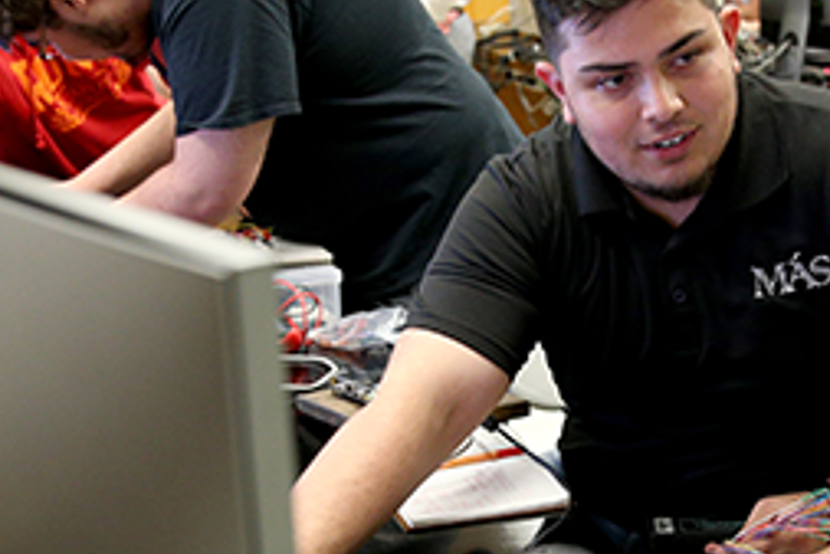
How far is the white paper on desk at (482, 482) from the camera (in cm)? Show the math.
Edges: (396, 515), (568, 491)
Real span ≈ 17.9 cm
Apparent span = √((568 - 396)² + (515 - 491)²) = 174 px
Focal length ≈ 1600 px
Distance from the camera = focal length × real span / apparent span = 1600 × 17.9 / 174 = 164.6 cm
